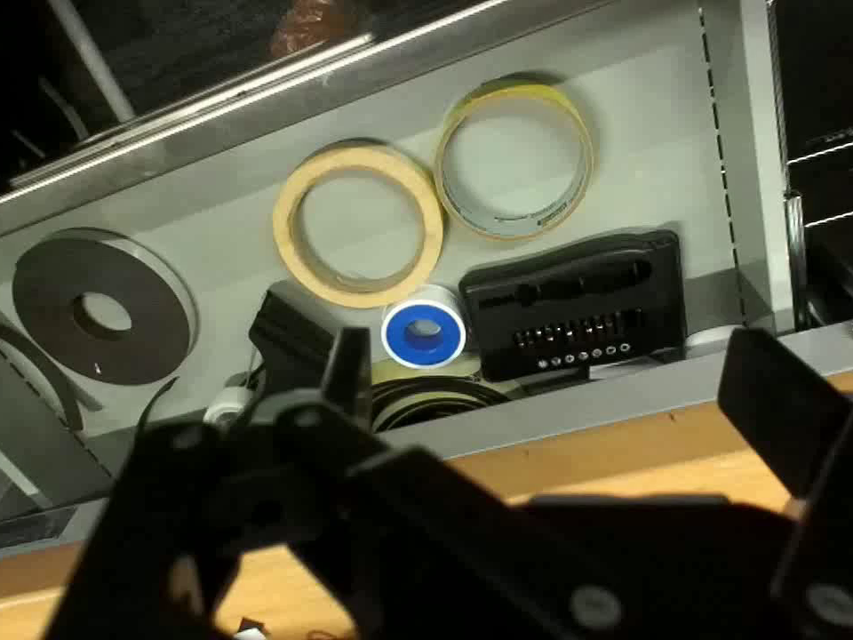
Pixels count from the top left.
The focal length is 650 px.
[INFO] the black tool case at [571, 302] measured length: 13.2 cm.
